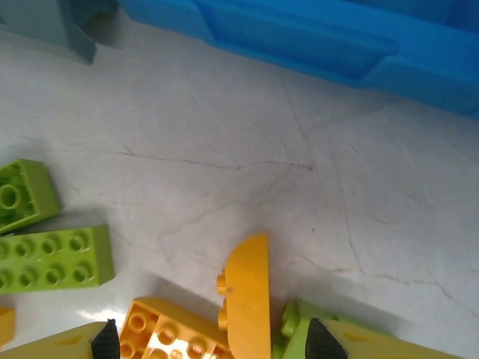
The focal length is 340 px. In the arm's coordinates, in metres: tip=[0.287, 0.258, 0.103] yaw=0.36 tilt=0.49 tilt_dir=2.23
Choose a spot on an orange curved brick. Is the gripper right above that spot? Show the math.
Orange curved brick: at (247, 304)
Where the gripper would land: (232, 289)
Error right in the picture ≈ 0.006 m
Error up in the picture ≈ -0.007 m
Picture right, in the arm's axes = (cos(yaw), sin(yaw)) = (cos(0.36), sin(0.36)) = (0.936, 0.352)
Picture up, in the arm's axes = (-sin(yaw), cos(yaw)) = (-0.352, 0.936)
Move = error right × picture right + error up × picture up = 0.006 × (0.936, 0.352) + (-0.007) × (-0.352, 0.936) = (0.008, -0.004) m
Target = tip + move = (0.287, 0.258) + (0.008, -0.004) = (0.295, 0.254) m
Distance to move = √(0.008² + (-0.004)²) = 0.009 m
Lined up (within 0.02 m)? 0.009 < 0.02, so yes
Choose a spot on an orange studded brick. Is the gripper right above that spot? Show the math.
Orange studded brick: at (180, 352)
Where the gripper would land: (232, 289)
Error right in the picture ≈ -0.028 m
Error up in the picture ≈ -0.035 m
Picture right, in the arm's axes = (cos(yaw), sin(yaw)) = (cos(0.36), sin(0.36)) = (0.936, 0.352)
Picture up, in the arm's axes = (-sin(yaw), cos(yaw)) = (-0.352, 0.936)
Move = error right × picture right + error up × picture up = -0.028 × (0.936, 0.352) + (-0.035) × (-0.352, 0.936) = (-0.014, -0.043) m
Target = tip + move = (0.287, 0.258) + (-0.014, -0.043) = (0.273, 0.215) m
Distance to move = √((-0.014)² + (-0.043)²) = 0.045 m
Lined up (within 0.02 m)? 0.045 ≥ 0.02, so no
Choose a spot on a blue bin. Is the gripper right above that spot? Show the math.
Blue bin: at (306, 39)
Where the gripper would land: (232, 289)
Error right in the picture ≈ 0.032 m
Error up in the picture ≈ 0.098 m
Picture right, in the arm's axes = (cos(yaw), sin(yaw)) = (cos(0.36), sin(0.36)) = (0.936, 0.352)
Picture up, in the arm's axes = (-sin(yaw), cos(yaw)) = (-0.352, 0.936)
Move = error right × picture right + error up × picture up = 0.032 × (0.936, 0.352) + 0.098 × (-0.352, 0.936) = (-0.005, 0.103) m
Target = tip + move = (0.287, 0.258) + (-0.005, 0.103) = (0.282, 0.361) m
Distance to move = √((-0.005)² + 0.103²) = 0.103 m
Lined up (within 0.02 m)? 0.103 ≥ 0.02, so no
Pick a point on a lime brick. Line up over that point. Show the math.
Lime brick: at (49, 258)
Where the gripper would land: (232, 289)
Error right in the picture ≈ -0.099 m
Error up in the picture ≈ 0.010 m
Picture right, in the arm's axes = (cos(yaw), sin(yaw)) = (cos(0.36), sin(0.36)) = (0.936, 0.352)
Picture up, in the arm's axes = (-sin(yaw), cos(yaw)) = (-0.352, 0.936)
Move = error right × picture right + error up × picture up = -0.099 × (0.936, 0.352) + 0.010 × (-0.352, 0.936) = (-0.096, -0.025) m
Target = tip + move = (0.287, 0.258) + (-0.096, -0.025) = (0.191, 0.233) m
Distance to move = √((-0.096)² + (-0.025)²) = 0.099 m
Lined up before the move (within 0.02 m)? 0.099 ≥ 0.02, so no
